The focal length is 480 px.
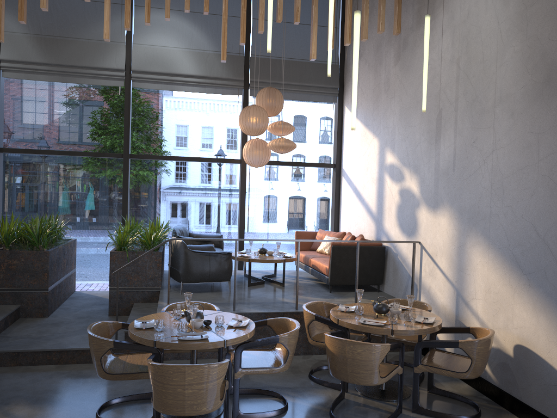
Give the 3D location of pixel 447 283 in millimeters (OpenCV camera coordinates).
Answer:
(1937, 851, 5531)

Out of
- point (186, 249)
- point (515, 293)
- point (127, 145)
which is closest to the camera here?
point (515, 293)

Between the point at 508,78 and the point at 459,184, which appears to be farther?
the point at 459,184

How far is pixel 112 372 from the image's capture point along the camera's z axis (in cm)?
395

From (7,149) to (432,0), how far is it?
6.94 meters

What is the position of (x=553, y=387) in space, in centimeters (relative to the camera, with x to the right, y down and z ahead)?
(226, 146, 396)

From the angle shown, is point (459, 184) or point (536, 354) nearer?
point (536, 354)

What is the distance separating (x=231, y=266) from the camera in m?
6.80

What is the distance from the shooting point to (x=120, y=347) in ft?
12.7

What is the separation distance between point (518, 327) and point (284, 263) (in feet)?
11.9

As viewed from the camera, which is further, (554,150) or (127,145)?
(127,145)

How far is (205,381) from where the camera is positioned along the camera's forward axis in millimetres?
3274

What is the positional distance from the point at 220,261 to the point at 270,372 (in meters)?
2.74

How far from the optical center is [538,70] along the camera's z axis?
421cm

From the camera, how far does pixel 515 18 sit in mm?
4519

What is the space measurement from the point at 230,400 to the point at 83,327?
2607 mm

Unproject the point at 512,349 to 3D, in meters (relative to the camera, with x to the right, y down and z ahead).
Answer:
(2.16, 1.29, 4.44)

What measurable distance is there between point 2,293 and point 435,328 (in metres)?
5.45

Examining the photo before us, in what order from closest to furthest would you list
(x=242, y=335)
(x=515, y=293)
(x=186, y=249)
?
1. (x=242, y=335)
2. (x=515, y=293)
3. (x=186, y=249)

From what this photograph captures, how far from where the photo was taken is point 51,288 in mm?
6648

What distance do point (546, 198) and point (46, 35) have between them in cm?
786

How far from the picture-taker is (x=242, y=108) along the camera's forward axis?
29.2ft

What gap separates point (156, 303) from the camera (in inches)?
265
